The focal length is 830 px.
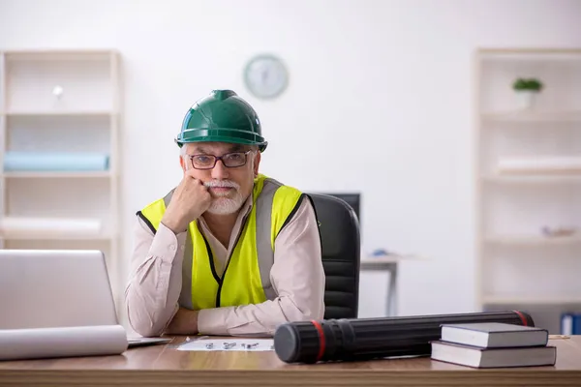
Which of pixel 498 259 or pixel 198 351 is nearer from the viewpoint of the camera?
pixel 198 351

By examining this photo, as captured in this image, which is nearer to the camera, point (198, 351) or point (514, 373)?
point (514, 373)

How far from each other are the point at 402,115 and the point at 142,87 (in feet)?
5.71

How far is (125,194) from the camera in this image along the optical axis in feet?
18.0

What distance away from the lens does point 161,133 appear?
18.1ft

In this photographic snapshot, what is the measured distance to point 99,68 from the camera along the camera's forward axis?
217 inches

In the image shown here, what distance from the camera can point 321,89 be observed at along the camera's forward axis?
552cm

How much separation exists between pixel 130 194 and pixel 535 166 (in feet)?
8.66

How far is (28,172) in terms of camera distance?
17.2 feet

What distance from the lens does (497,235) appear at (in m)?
5.48

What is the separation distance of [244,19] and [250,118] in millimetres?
3559

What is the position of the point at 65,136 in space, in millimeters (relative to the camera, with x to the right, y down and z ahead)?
(-1505, -379, 5523)

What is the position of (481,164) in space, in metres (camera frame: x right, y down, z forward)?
(1.28, -0.19, 5.53)

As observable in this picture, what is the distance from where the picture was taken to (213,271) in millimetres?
2127

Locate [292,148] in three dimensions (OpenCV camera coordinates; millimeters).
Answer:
(16, -300, 5500)

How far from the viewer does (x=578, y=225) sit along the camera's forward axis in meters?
5.54

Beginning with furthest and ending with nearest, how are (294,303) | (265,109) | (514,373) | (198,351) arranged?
1. (265,109)
2. (294,303)
3. (198,351)
4. (514,373)

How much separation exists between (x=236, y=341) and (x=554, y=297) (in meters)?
4.24

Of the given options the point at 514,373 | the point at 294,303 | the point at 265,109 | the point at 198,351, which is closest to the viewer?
the point at 514,373

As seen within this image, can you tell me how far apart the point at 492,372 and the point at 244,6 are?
182 inches

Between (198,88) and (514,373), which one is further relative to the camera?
(198,88)

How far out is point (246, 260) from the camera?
2.12 metres

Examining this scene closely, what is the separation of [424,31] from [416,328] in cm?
443
